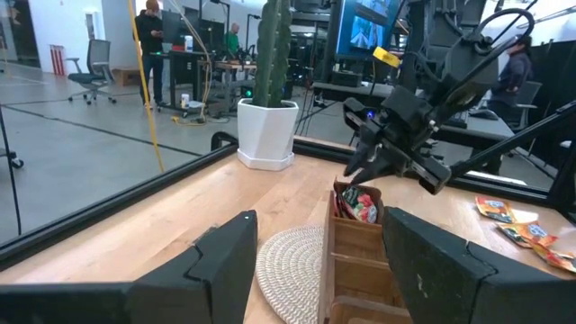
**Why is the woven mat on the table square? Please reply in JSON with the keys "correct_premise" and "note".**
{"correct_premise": false, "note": "The woven mat is round, not square."}

**How far do I shift left or right to line up with the tray at (360, 262)?**
5.8cm right, more or less.

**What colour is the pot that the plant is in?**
White

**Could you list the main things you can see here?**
Robot arm, potted plant, mat, wooden organizer, packets, office chair, people, screen

**The red sachets at (359, 206): left or right of the hand?**
Right, that's it.

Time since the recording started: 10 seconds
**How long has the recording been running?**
10 seconds

**My hand camera: how far up or down to the tray at (360, 262) from my aim?**
That's 13.3cm down, gripper frame.

